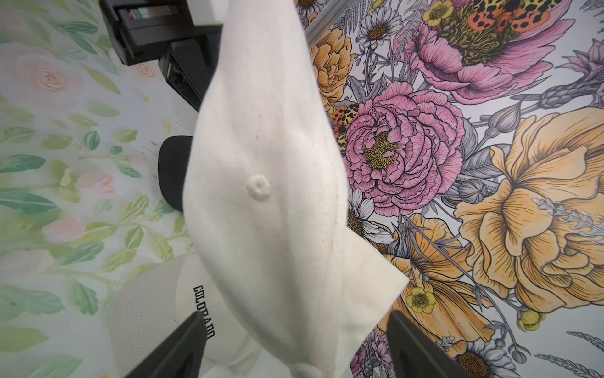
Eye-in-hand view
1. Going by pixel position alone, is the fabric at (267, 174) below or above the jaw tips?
Above
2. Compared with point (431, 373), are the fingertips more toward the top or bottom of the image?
Top
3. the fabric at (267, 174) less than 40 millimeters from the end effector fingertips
No
